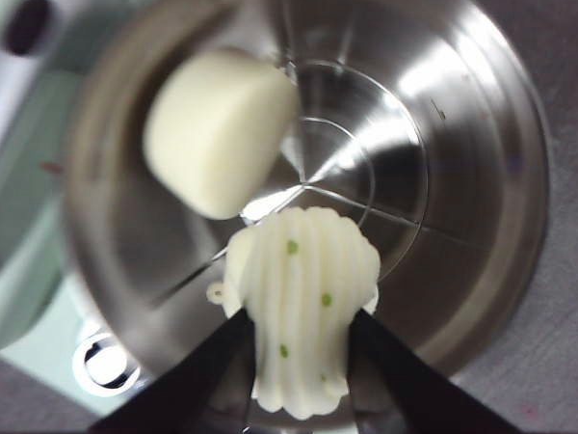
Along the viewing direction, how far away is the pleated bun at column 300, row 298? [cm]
10.6 cm
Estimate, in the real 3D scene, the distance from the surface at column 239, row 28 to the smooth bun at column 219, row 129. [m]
0.038 m
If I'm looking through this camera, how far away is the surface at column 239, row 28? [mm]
155 mm
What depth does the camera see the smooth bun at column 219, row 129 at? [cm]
14.8 cm
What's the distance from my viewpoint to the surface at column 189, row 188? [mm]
162 mm
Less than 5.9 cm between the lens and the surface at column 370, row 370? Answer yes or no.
no
